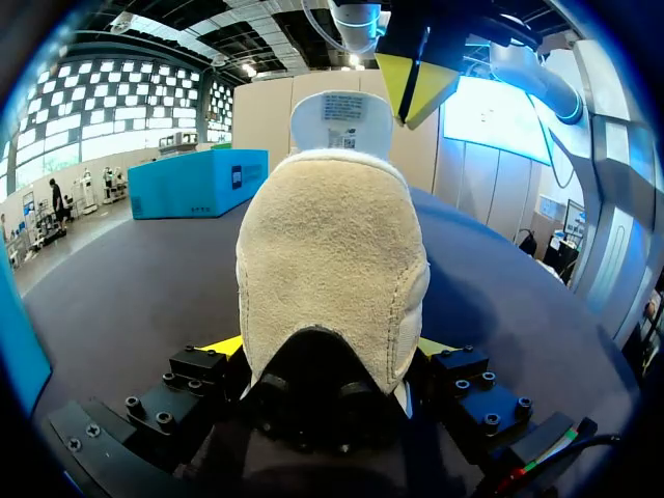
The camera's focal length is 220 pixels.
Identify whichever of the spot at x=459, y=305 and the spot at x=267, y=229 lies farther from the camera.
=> spot at x=459, y=305
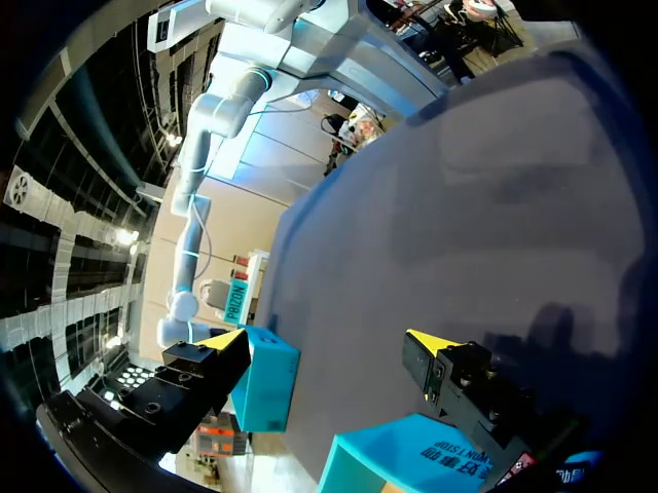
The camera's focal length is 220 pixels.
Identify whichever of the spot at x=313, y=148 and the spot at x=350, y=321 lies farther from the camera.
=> spot at x=313, y=148
